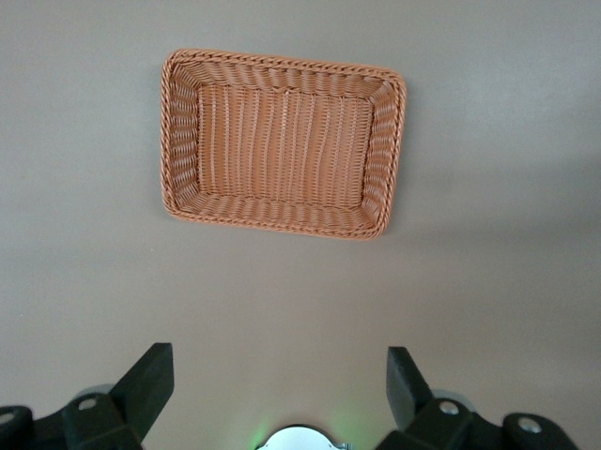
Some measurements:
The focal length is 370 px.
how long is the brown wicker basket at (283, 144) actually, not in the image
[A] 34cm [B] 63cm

[A]

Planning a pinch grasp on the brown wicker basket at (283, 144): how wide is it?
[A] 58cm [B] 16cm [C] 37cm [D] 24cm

[D]

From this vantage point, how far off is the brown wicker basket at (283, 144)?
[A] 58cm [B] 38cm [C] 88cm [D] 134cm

[A]

